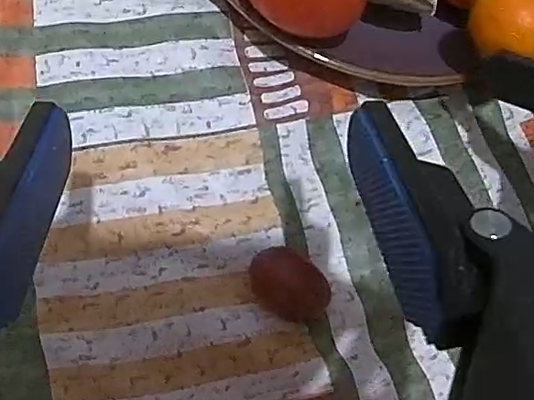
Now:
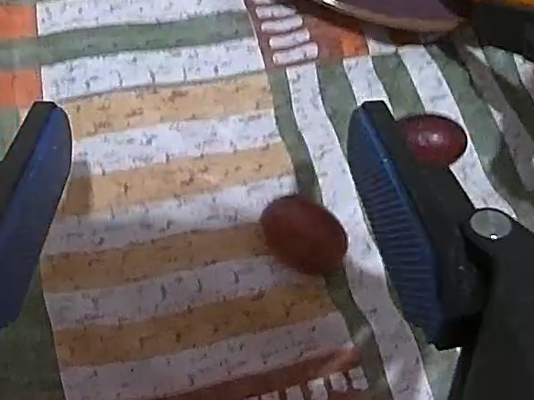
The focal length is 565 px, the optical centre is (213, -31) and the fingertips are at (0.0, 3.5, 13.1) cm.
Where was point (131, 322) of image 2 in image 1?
[122, 363]
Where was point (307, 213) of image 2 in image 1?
[293, 265]
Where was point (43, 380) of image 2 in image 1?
out of view
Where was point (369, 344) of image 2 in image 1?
[349, 388]
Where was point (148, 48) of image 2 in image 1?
[143, 103]
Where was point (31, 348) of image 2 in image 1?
[27, 384]
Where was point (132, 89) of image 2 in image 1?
[126, 142]
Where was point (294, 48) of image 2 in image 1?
[285, 103]
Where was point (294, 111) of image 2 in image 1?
[283, 165]
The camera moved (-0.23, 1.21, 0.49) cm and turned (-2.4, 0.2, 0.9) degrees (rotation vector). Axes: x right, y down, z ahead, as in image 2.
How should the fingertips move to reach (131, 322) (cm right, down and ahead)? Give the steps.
Same point in image 1: (122, 363)
Lens distortion: too large to triangulate
Depth by eye: about 13.9 cm
Right of the camera: about -2.4 cm
Down from the camera: about 10.3 cm
Offset = (right, down, depth) - fingertips = (-2.4, 10.3, 13.9) - (0.0, 3.5, 13.1) = (-2.4, 6.8, 0.8) cm
Between the fingers? no
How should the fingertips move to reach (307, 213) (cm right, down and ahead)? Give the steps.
Same point in image 1: (293, 265)
Lens distortion: too large to triangulate
Depth by eye: about 15.0 cm
Right of the camera: about 2.7 cm
Down from the camera: about 7.0 cm
Offset = (right, down, depth) - fingertips = (2.7, 7.0, 15.0) - (0.0, 3.5, 13.1) = (2.7, 3.5, 1.9) cm
Between the fingers? no
